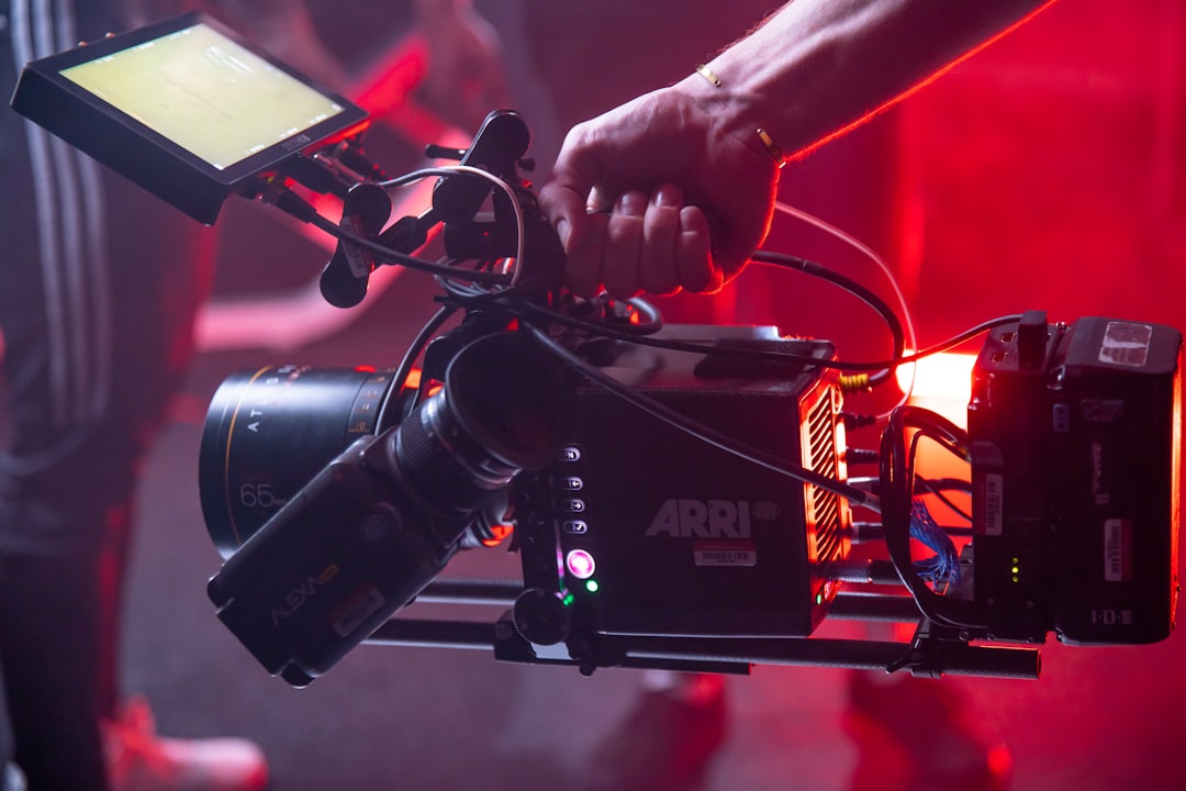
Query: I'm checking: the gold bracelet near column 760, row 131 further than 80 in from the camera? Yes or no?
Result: no
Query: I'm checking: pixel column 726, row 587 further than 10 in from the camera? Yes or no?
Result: yes
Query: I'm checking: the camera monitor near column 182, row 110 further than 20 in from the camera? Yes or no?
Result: yes
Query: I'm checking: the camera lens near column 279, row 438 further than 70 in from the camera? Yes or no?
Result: no
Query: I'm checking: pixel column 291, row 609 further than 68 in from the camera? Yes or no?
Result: no
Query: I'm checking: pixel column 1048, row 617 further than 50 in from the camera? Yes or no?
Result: no
